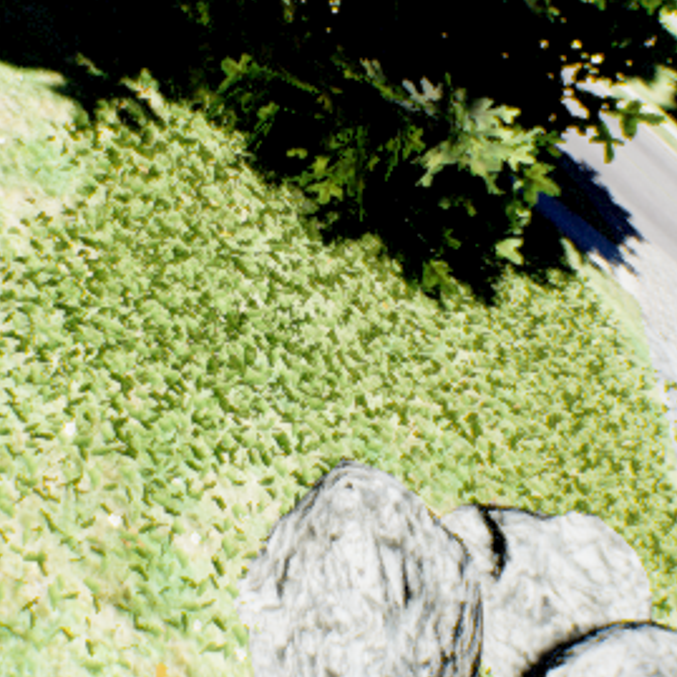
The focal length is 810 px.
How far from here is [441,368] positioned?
7.74 m

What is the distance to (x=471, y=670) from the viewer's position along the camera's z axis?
4975mm

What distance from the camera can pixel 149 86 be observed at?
7303 millimetres

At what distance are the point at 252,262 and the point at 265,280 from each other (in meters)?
0.18

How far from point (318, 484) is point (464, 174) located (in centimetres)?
371

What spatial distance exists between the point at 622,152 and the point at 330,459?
1603 centimetres

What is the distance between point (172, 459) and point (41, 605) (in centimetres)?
125

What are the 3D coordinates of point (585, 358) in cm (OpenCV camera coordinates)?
(290, 23, 985)

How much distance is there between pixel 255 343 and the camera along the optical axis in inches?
237

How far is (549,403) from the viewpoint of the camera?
8.65m

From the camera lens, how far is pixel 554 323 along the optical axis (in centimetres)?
1024

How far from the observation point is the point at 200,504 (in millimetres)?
4843

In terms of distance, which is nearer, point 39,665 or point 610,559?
point 39,665

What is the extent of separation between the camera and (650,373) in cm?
1139

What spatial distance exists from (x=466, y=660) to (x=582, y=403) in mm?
4937

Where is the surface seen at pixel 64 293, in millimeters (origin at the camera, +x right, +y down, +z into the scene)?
(-1792, -295, 5101)

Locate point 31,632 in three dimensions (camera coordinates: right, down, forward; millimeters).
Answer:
(-1457, 1387, 3717)

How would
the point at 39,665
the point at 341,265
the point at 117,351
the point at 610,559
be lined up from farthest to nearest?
1. the point at 341,265
2. the point at 610,559
3. the point at 117,351
4. the point at 39,665

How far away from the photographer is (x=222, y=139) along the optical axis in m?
7.67

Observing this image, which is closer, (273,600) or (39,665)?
(39,665)

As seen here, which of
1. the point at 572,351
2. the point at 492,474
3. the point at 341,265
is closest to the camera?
the point at 492,474

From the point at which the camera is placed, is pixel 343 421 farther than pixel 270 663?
Yes

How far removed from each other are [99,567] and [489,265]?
6.80 m
